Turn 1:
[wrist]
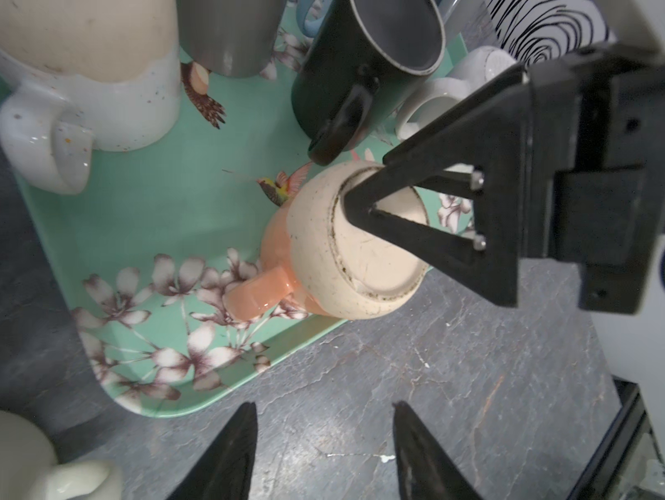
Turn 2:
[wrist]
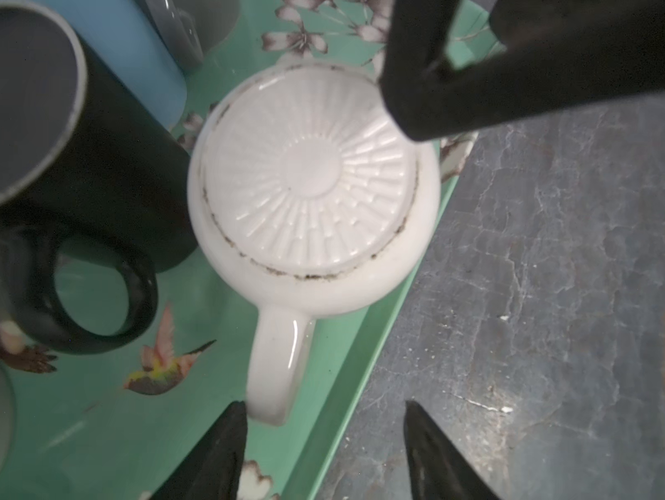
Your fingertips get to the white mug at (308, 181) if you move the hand 0.4 centimeters to the left, 6.8 centimeters up and 2.5 centimeters forward.
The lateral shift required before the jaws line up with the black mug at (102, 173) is 8.1 centimeters to the left.
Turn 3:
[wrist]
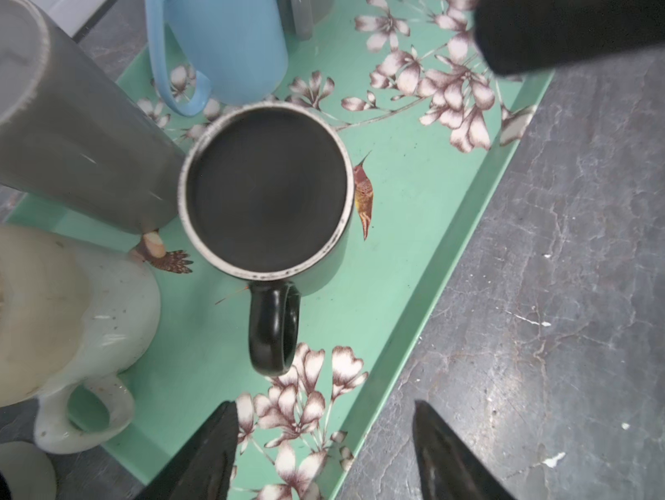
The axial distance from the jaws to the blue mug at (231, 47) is 17.7 centimeters.
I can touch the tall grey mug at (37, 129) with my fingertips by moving 12.6 centimeters to the left, 7.8 centimeters up and 7.4 centimeters forward.
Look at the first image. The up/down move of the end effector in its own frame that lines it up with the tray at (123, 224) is 2.4 centimeters up.
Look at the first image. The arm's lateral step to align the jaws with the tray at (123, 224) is 12.7 centimeters to the left.
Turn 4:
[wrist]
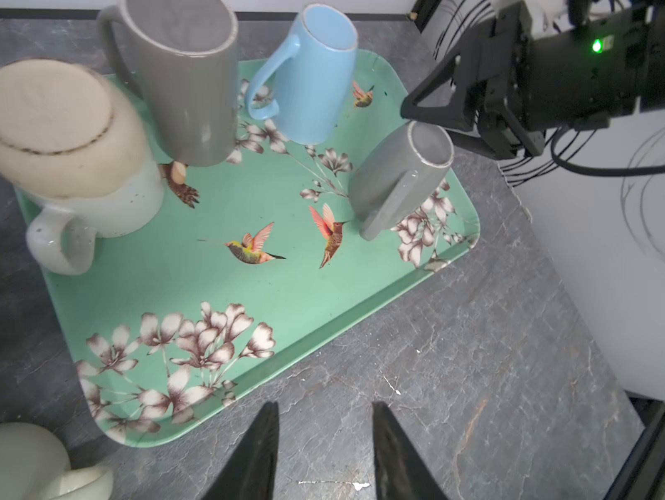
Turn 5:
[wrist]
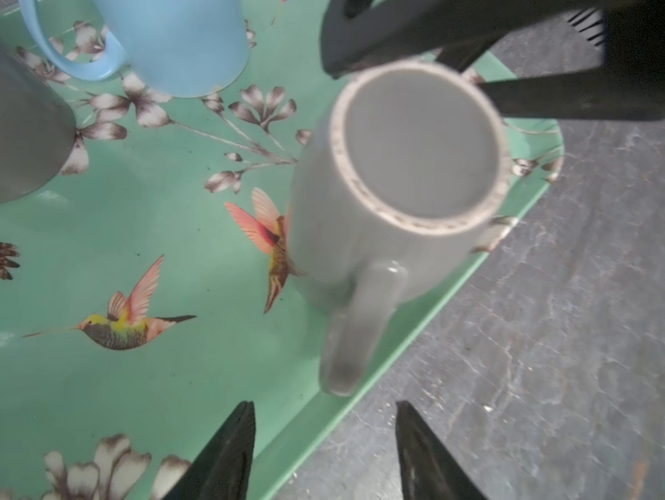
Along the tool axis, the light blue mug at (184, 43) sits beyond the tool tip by 13.5 centimeters.
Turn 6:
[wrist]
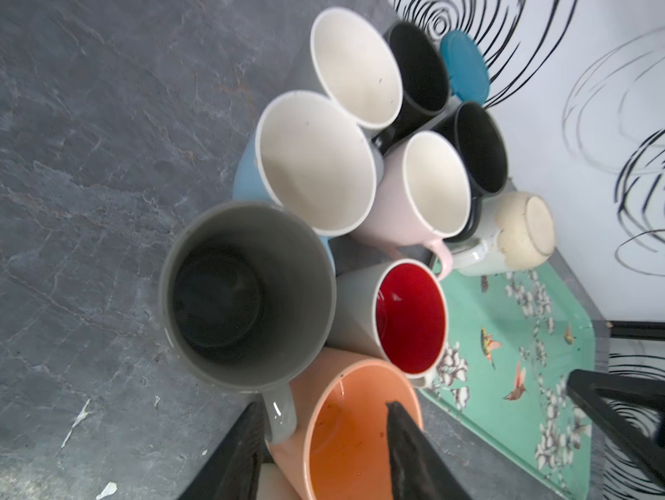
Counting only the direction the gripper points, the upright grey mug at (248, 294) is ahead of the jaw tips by 12.5 centimeters.
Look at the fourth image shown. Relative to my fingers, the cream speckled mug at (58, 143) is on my left.
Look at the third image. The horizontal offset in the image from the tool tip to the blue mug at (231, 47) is 6.3 centimeters to the left.
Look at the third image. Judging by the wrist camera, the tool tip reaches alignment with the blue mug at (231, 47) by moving up.
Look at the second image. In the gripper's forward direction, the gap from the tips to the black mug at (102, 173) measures 4.4 centimeters.
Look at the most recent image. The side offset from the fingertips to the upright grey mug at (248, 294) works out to 5.9 centimeters to the left.
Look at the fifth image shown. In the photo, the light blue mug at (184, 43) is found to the left of the gripper.
